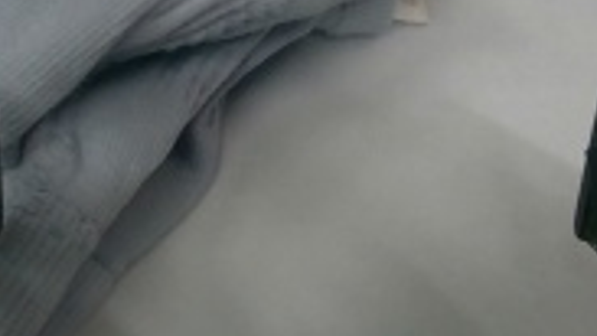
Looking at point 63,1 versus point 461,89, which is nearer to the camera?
point 63,1

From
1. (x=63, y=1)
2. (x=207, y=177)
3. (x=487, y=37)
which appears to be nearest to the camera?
(x=63, y=1)

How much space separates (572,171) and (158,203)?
7.6 cm

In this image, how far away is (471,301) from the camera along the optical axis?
123 millimetres

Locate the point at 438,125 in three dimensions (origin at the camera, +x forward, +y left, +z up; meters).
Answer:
(0.139, -0.026, 0.009)

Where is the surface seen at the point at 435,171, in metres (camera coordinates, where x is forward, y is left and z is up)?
(0.135, -0.025, 0.000)

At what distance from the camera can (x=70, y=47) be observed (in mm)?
109

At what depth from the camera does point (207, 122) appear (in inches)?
5.22

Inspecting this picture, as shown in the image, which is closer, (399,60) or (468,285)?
(468,285)

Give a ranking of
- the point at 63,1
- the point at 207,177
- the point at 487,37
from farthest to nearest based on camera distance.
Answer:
1. the point at 487,37
2. the point at 207,177
3. the point at 63,1

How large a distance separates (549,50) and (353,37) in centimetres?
4.0

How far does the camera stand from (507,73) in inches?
5.80

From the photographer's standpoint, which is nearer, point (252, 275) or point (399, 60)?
point (252, 275)

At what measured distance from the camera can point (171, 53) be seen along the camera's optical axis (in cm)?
12.6

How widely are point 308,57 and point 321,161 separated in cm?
2.6

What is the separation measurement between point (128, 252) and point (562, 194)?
7.8 cm

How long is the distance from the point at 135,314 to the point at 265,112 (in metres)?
0.046

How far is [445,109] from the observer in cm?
14.1

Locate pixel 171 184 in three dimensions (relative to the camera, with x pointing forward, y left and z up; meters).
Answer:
(0.129, 0.023, -0.003)

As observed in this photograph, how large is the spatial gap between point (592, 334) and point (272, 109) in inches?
2.60

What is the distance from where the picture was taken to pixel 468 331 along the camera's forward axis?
120 millimetres

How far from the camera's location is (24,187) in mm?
102

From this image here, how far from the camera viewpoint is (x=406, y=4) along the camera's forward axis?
15.2cm
